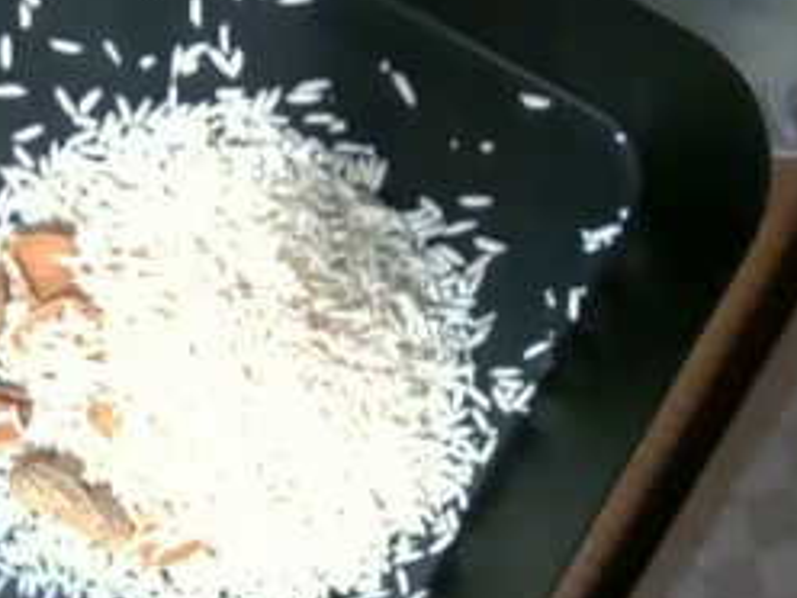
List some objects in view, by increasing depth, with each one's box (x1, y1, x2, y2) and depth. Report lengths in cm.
- brown nut shell: [10, 231, 77, 305]; 21.1 cm
- brown nut shell: [10, 453, 135, 547]; 21.1 cm

